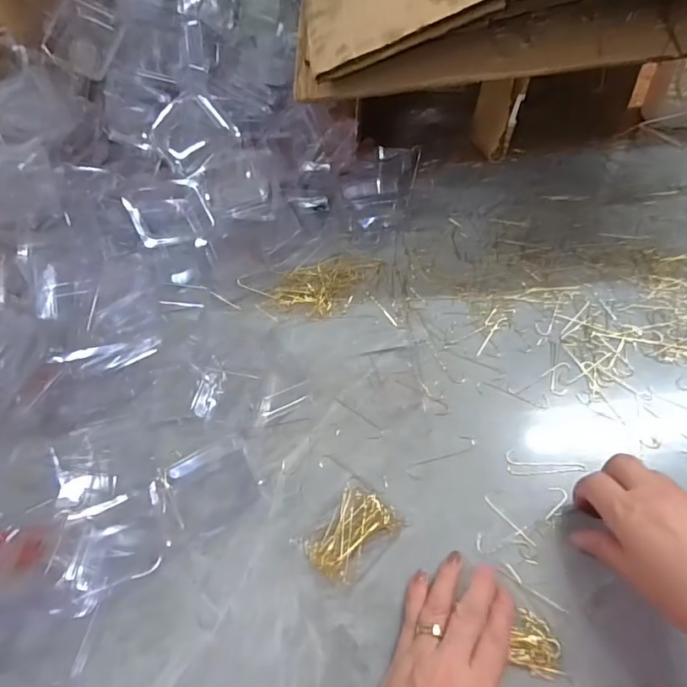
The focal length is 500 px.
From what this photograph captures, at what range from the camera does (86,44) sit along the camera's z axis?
0.609 meters

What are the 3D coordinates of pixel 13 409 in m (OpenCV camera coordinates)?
(-0.309, 0.062, 0.472)

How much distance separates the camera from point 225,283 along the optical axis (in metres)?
0.563

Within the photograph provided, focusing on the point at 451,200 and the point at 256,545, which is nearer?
the point at 256,545

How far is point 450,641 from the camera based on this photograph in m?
0.313

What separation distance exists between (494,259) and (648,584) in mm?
359

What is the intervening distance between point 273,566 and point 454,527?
0.473ft

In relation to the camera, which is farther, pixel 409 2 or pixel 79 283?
pixel 79 283

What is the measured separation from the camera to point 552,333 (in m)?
0.493

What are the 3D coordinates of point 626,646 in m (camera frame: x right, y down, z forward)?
(0.189, 0.203, 0.331)

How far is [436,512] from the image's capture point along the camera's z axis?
0.397 meters

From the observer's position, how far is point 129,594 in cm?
38.4

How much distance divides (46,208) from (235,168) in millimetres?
213

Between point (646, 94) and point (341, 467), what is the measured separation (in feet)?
2.444

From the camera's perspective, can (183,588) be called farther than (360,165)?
No

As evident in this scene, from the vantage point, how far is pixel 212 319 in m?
0.539

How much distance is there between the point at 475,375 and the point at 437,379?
0.119 feet

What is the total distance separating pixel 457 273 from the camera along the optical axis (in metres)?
0.560

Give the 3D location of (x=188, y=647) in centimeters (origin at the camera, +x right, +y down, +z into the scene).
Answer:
(-11.1, 21.8, 36.0)

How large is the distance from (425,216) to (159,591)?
0.491 metres

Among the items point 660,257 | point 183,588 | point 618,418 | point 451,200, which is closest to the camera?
point 183,588

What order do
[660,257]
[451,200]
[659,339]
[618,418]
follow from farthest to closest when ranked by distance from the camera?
[451,200] → [660,257] → [659,339] → [618,418]

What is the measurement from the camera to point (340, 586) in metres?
0.369
